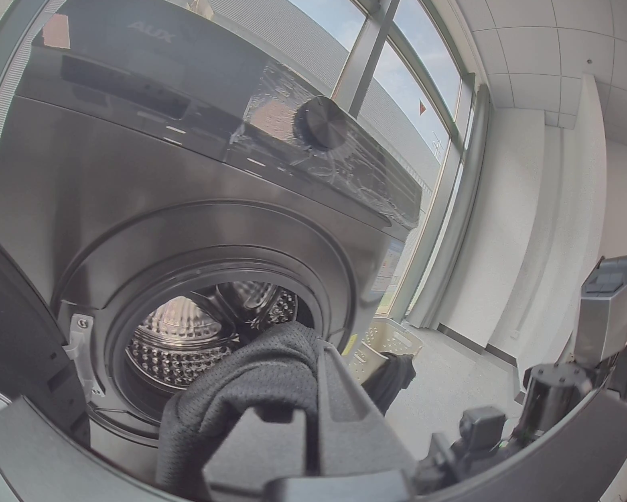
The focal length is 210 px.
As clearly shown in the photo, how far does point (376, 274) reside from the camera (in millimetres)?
378

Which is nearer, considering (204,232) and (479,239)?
(204,232)

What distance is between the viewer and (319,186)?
0.757 ft

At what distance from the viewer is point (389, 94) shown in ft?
3.479

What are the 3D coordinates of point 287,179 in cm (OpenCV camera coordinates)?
(-2.7, -7.3, 20.5)

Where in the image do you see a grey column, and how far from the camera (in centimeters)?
[458,207], 181.6 centimeters

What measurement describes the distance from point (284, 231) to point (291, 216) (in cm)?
2.0

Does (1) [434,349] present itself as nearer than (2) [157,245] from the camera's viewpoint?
No

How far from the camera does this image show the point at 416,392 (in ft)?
3.256

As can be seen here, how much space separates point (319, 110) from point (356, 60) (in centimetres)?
105.9

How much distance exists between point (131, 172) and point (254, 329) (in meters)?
0.576

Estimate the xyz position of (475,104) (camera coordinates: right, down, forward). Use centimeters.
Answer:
(183.4, -157.9, 159.8)

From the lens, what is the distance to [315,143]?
0.201 meters

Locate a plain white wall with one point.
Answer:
(555,245)

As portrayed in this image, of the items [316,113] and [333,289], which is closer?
[316,113]

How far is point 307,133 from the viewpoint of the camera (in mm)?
192

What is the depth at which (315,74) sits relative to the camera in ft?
2.629

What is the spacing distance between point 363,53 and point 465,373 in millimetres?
2305

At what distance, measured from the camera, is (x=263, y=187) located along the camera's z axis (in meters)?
0.196
